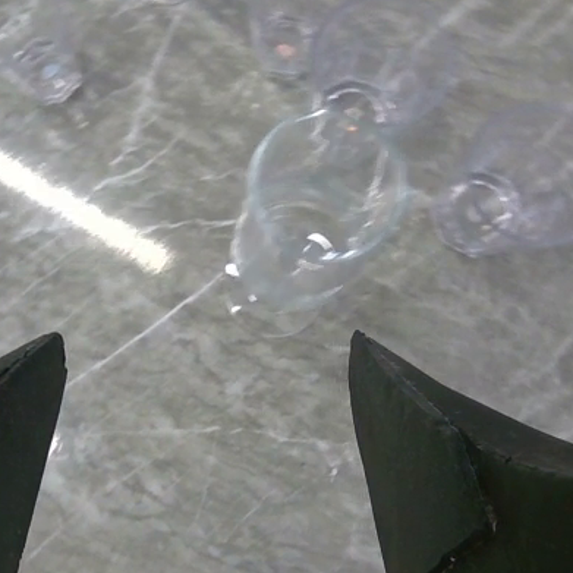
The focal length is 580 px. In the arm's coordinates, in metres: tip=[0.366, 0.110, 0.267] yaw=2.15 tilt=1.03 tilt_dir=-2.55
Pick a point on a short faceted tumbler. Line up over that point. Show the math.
Short faceted tumbler: pixel (537, 185)
Spot straight below the gripper: (229, 360)
Offset right in the image ~ 0.224 m
Offset up in the image ~ 0.126 m
Image right, in the arm's axes = (cos(yaw), sin(yaw)) = (cos(2.15), sin(2.15)) = (-0.547, 0.837)
Image up, in the arm's axes = (-sin(yaw), cos(yaw)) = (-0.837, -0.547)
Move = offset right * image right + offset up * image up = 0.224 * (-0.547, 0.837) + 0.126 * (-0.837, -0.547) = (-0.228, 0.119) m
Target = tip + move = (0.366, 0.110) + (-0.228, 0.119) = (0.138, 0.229) m
Distance to move = sqrt((-0.228)**2 + 0.119**2) = 0.257 m
Lined up before the move (within 0.02 m)? 0.257 >= 0.02, so no
